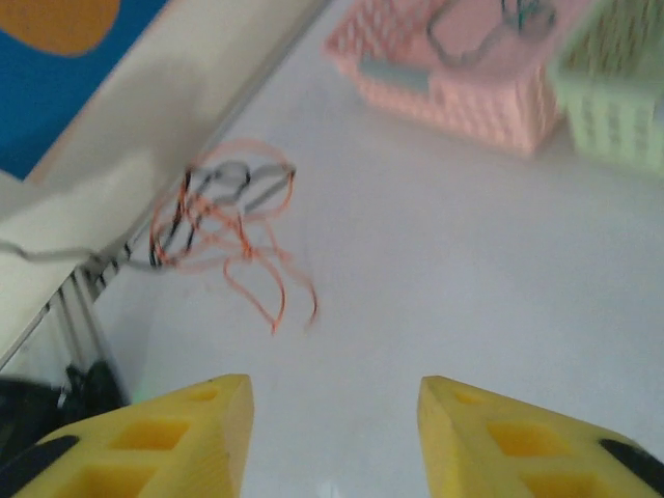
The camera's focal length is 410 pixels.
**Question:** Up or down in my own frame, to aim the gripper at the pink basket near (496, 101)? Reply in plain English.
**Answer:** For pointing at the pink basket near (496, 101), the required vertical shift in the tool frame is up.

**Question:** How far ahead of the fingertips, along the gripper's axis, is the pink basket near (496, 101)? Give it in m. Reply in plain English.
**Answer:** Only counting the approach direction, the pink basket near (496, 101) is forward of the fingertip plane by 0.207 m.

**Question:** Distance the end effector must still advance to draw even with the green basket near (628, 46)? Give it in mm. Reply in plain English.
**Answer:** Projected onto the approach axis, the distance from the fingertips to the green basket near (628, 46) comes to 242 mm.

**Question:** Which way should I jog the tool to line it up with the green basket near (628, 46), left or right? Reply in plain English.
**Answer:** The side of the gripper that the green basket near (628, 46) is on is the right.

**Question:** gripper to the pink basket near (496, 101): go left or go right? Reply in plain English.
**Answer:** With respect to the fingers, the pink basket near (496, 101) is located on the right.

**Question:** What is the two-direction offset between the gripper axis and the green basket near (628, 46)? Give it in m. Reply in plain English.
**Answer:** The sideways and vertical offset from the gripper's axis to the green basket near (628, 46) is 0.200 m to the right and 0.072 m up.

